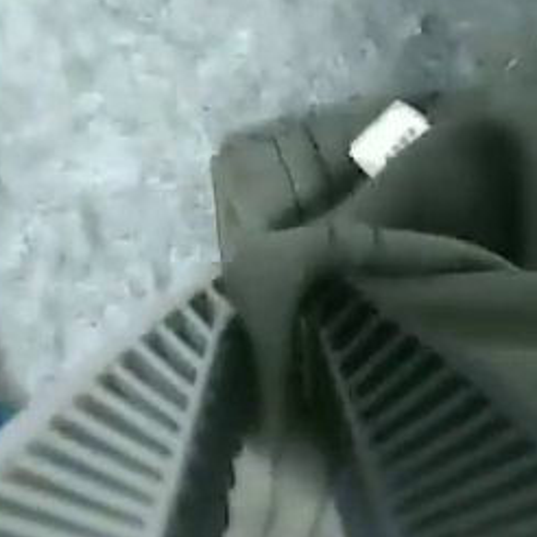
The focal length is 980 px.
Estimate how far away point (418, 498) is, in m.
0.090
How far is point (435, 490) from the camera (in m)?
0.091
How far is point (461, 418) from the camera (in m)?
0.099
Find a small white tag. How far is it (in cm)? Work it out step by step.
Pixel: (387, 138)
Opposite edges: (356, 165), (417, 109)
Apparent span = √((417 − 356)² + (165 − 109)²) = 83 px
True span ≈ 1.7 cm
Depth = focal length × true span ÷ apparent span = 980 × 1.7 ÷ 83 = 20.1 cm
